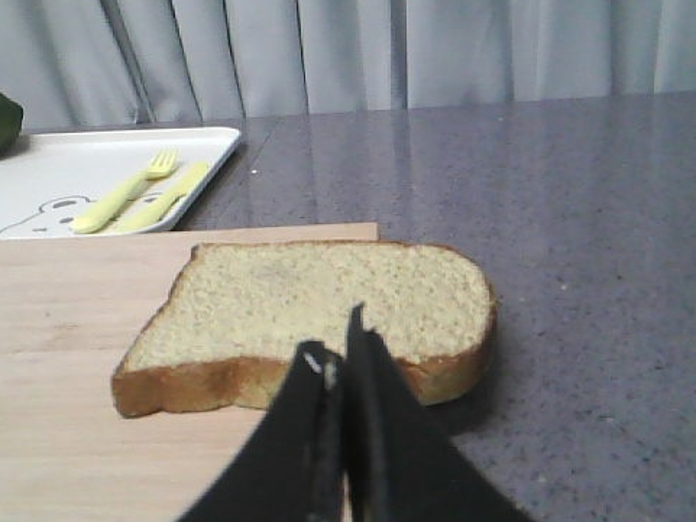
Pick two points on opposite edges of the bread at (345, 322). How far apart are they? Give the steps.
Physical span ≈ 14.1 cm
Opposite edges: (141, 331), (495, 316)
Span in the image = √((495 − 141)² + (331 − 316)²) = 354 px
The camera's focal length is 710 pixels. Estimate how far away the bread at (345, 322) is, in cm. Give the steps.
Distance = focal length × physical span / span in the image = 710 × 14.1 / 354 = 28.3 cm
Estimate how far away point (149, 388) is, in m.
0.26
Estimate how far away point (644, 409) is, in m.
0.27
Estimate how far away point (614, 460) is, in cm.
24.4
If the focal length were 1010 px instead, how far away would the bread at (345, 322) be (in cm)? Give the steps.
Distance = focal length × physical span / span in the image = 1010 × 14.1 / 354 = 40.2 cm
